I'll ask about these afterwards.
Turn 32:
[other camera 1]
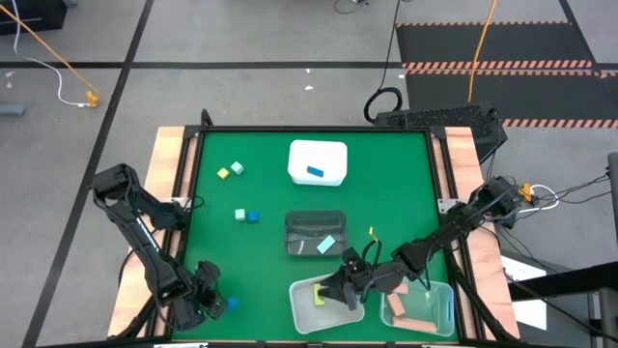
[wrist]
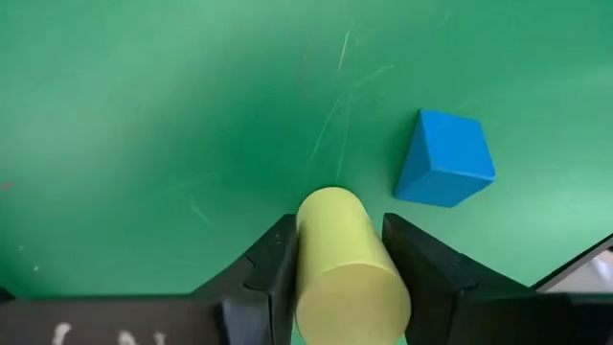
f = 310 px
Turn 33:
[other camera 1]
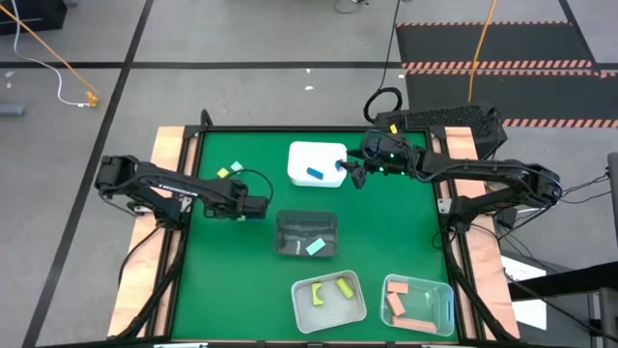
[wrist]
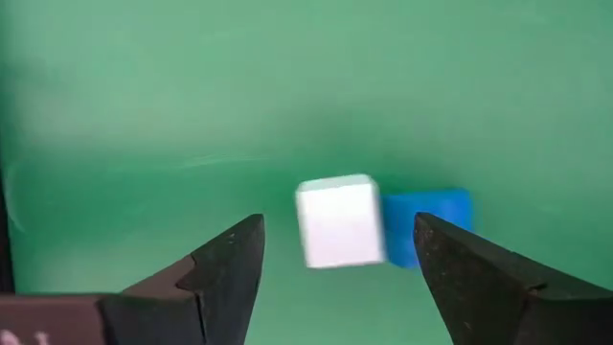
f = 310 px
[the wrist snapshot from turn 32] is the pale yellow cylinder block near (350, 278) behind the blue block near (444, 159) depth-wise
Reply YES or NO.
NO
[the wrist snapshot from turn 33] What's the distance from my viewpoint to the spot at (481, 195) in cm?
approx. 14.0 centimetres
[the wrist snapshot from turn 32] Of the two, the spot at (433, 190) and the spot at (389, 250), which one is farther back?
the spot at (433, 190)
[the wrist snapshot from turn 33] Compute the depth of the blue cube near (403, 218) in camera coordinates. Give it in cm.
approx. 12.7 centimetres
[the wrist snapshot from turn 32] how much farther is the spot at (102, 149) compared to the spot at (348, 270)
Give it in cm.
approx. 2.6 centimetres
